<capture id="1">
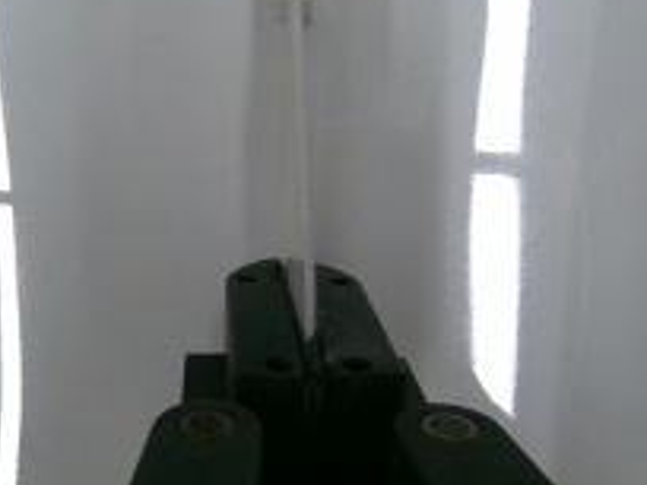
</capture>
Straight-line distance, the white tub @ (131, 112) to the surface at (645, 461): 156 mm.
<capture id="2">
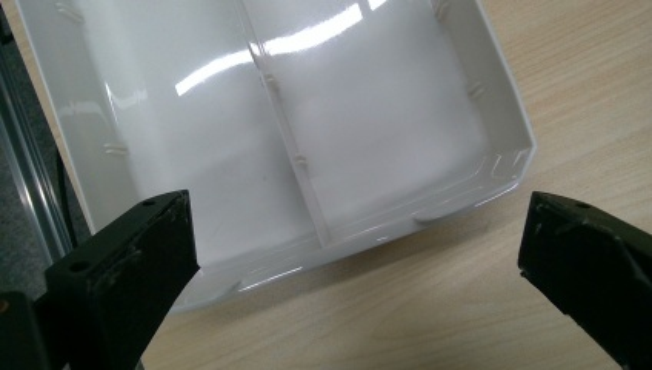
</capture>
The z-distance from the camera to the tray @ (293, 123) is 158 mm.
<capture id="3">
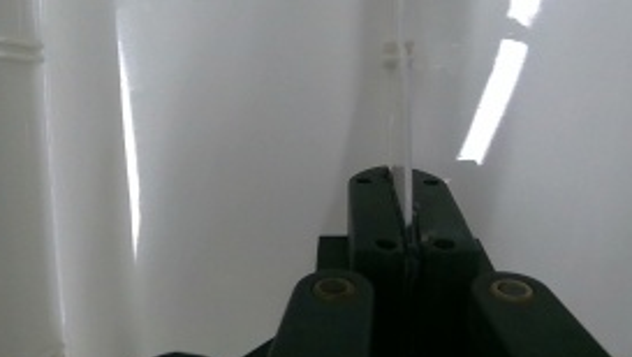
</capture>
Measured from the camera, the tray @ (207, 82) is 167 mm away.
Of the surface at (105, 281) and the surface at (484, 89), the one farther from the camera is the surface at (105, 281).
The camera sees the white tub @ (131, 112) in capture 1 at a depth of 170 mm.
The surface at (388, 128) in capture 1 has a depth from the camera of 172 mm.
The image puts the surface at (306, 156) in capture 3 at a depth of 165 mm.
